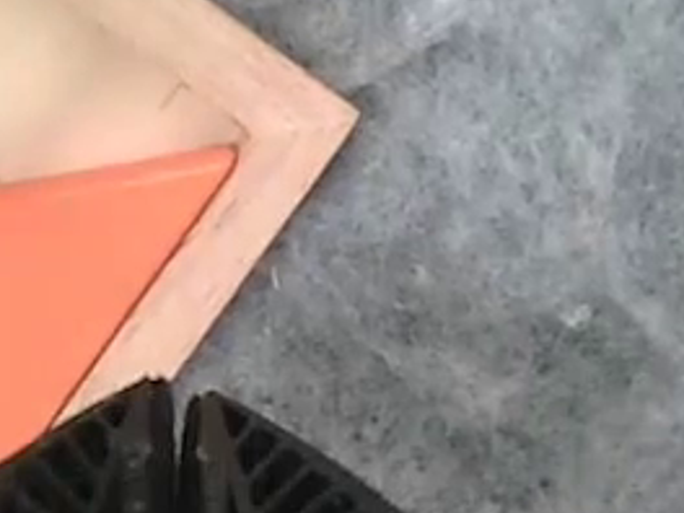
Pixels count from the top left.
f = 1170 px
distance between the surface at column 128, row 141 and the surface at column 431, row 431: 60 millimetres
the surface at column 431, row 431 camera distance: 170 millimetres
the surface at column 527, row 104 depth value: 163 millimetres
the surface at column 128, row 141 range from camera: 152 millimetres
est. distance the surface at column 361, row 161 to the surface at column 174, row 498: 55 millimetres
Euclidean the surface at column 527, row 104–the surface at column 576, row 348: 36 millimetres
